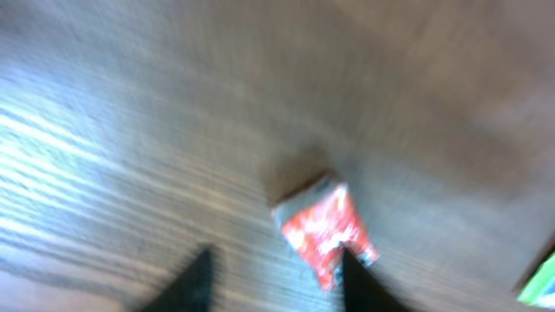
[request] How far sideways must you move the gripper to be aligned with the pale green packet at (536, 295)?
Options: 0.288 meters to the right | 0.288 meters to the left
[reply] 0.288 meters to the right
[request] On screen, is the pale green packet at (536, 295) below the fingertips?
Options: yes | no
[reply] yes
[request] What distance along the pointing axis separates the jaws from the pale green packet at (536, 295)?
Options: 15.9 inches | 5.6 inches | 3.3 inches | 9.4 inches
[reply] 5.6 inches
